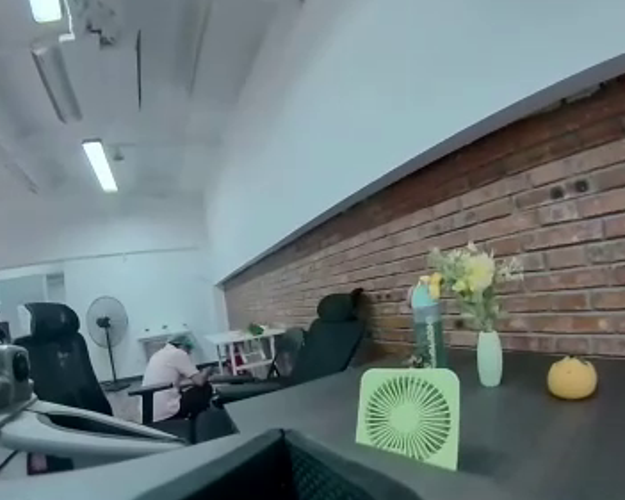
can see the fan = yes
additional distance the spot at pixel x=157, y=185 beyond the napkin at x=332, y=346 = not in the image
